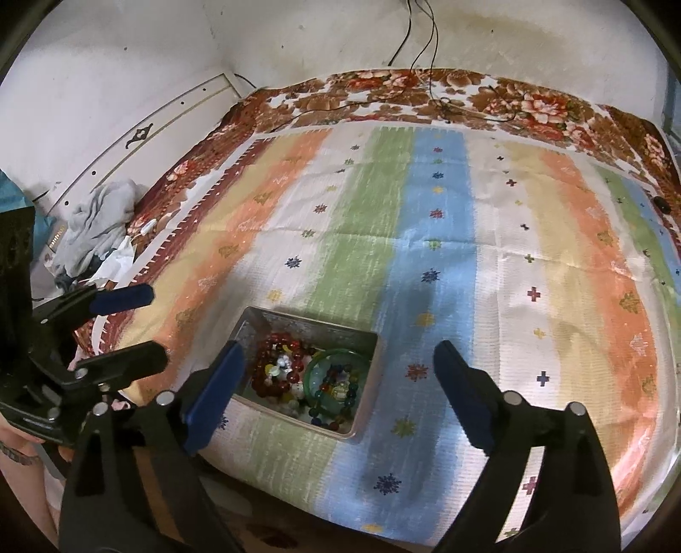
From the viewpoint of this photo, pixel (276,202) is 46.9 cm away.
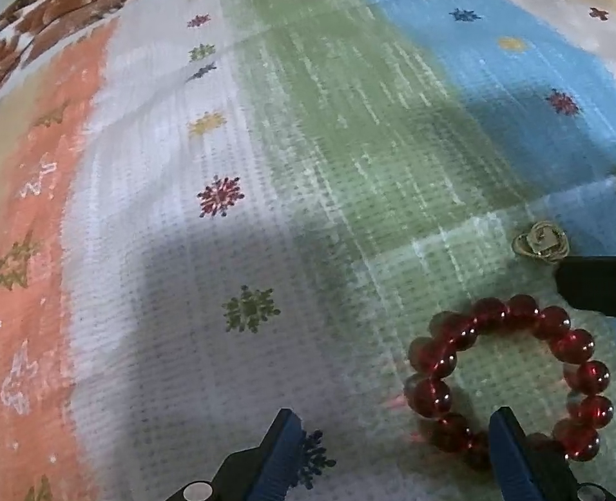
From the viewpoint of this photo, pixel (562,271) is 10.9 cm away.
